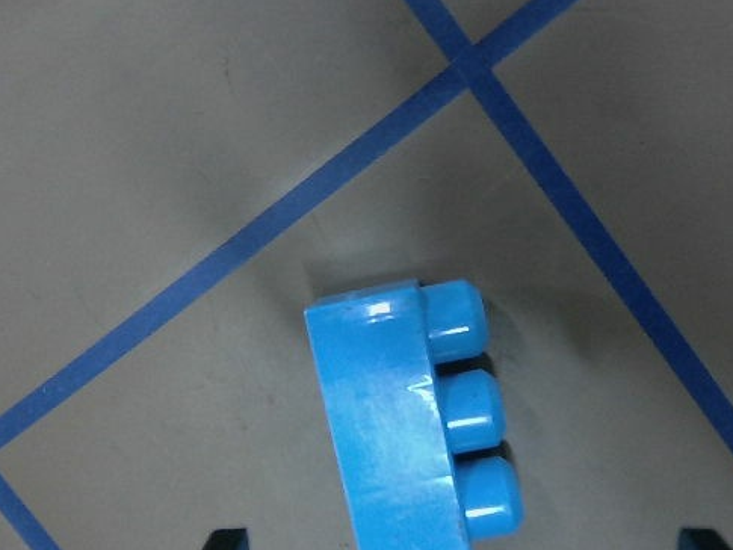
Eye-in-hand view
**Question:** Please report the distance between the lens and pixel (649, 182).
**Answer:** 9.4 inches from the camera.

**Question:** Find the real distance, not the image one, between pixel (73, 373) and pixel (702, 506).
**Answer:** It comes to 9.4 inches.

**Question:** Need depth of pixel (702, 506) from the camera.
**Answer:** The camera is 9.7 inches from pixel (702, 506).

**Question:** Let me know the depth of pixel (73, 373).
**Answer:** 10.6 inches, roughly.

